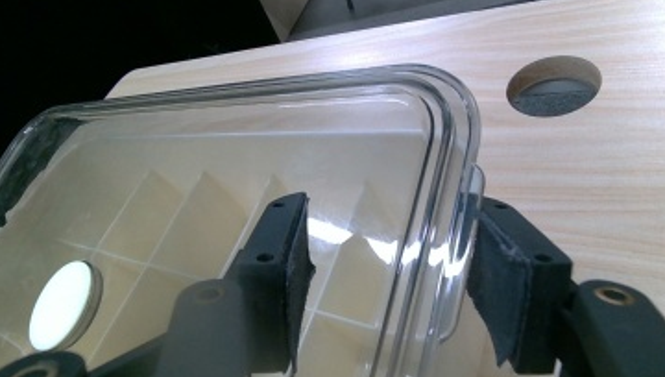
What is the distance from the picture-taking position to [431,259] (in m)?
0.090

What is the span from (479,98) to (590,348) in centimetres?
21.2

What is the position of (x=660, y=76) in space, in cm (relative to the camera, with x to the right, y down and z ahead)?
(17.0, -5.8, 20.0)

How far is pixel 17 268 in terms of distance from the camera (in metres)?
0.255

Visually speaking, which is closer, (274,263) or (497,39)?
(274,263)

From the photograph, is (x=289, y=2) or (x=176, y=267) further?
(x=289, y=2)

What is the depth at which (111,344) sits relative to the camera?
0.671ft

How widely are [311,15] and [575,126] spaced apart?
1.844m

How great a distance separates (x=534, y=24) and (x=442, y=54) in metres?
0.062

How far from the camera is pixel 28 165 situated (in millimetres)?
264

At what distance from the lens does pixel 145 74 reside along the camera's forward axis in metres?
0.538

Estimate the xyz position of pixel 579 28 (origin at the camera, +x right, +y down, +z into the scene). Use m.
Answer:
(0.153, -0.099, 0.244)

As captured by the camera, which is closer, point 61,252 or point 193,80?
point 61,252

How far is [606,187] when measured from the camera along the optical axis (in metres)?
0.181

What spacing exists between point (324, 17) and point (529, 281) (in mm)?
1898

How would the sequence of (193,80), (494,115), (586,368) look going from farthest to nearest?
(193,80), (494,115), (586,368)

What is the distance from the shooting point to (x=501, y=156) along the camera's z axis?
0.712 ft

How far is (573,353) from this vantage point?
6.6 centimetres

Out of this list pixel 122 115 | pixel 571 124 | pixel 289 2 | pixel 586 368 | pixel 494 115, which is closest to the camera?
pixel 586 368

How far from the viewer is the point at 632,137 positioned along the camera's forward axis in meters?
0.189

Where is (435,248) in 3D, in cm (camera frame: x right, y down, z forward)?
(2.3, 1.4, 9.0)
